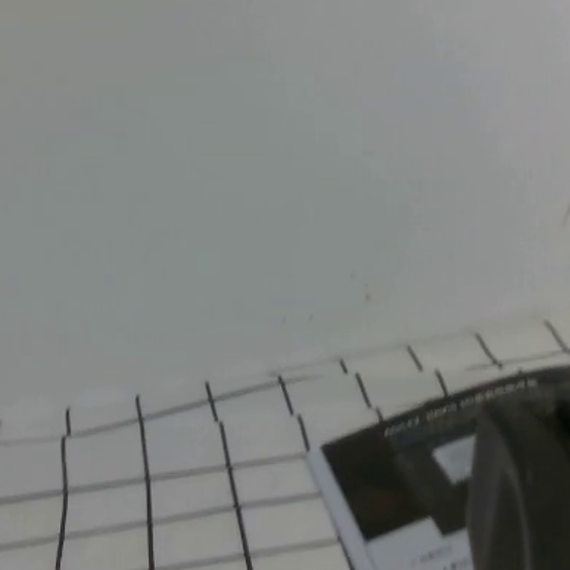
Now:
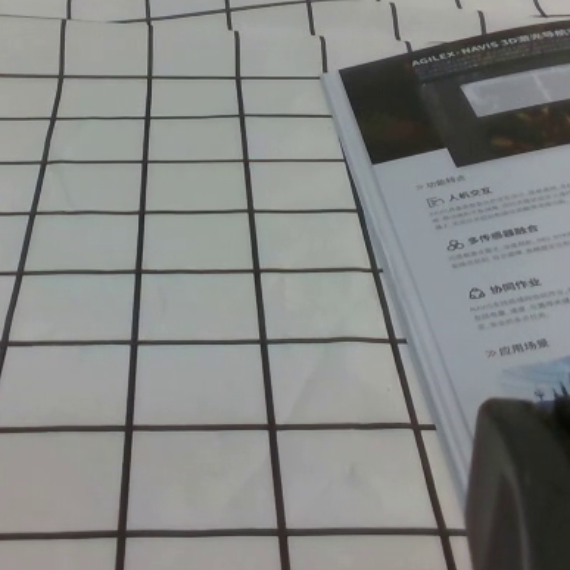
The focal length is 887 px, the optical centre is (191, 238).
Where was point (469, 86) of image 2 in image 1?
[439, 450]
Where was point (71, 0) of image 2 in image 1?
[69, 411]
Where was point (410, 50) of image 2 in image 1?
[381, 419]
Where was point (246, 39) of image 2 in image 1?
[231, 427]
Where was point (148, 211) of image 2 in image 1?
out of view
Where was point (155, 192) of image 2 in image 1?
out of view
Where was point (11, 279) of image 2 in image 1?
out of view
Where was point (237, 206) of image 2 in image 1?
out of view
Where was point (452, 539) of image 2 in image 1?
out of view
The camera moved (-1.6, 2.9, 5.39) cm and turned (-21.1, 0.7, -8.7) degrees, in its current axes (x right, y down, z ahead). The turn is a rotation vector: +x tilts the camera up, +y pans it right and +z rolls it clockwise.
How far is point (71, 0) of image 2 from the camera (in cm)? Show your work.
Match in image 1: (69, 411)
Lens distortion: small
Without the rotation = (69, 411) rotated by (21.1, -0.7, 8.7) degrees = (58, 60)
Parallax in y = 60 - 0 = 60 px
Pixels from centre = 60 - 238 = -178 px
Depth = (focal length · move down - pixels from centre · move ahead) / parallax = (887 · 2.9 - (-178) · 5.39) / 60 = (2572.3 - (-959.42)) / 60 = 3531.72 / 60 = 58.9 cm
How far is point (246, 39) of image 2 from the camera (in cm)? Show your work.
Match in image 1: (231, 427)
Lens distortion: small
Without the rotation = (231, 427) rotated by (21.1, -0.7, 8.7) degrees = (216, 101)
Parallax in y = 101 - 39 = 62 px
Pixels from centre = 101 - 238 = -137 px
Depth = (focal length · move down - pixels from centre · move ahead) / parallax = (887 · 2.9 - (-137) · 5.39) / 62 = (2572.3 - (-738.43)) / 62 = 3310.73 / 62 = 53.4 cm
